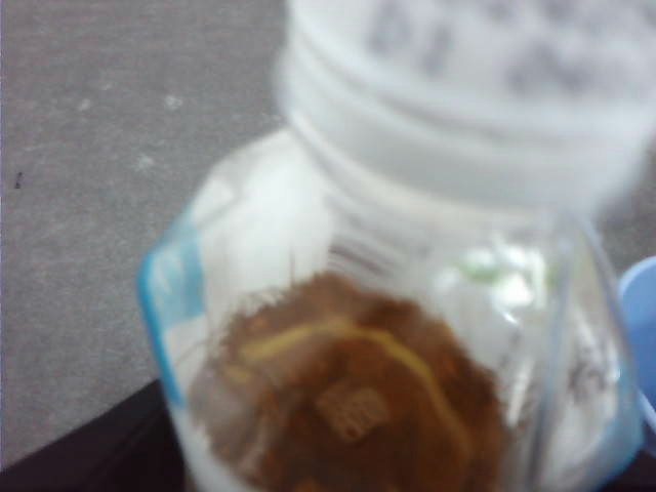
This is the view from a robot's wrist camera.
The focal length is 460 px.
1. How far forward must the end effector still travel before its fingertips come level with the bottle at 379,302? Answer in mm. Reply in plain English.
About 169 mm, forward only.
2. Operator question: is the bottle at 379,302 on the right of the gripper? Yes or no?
yes
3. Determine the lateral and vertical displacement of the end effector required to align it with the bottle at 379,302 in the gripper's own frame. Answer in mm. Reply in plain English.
Go 28 mm to the right and 71 mm down.
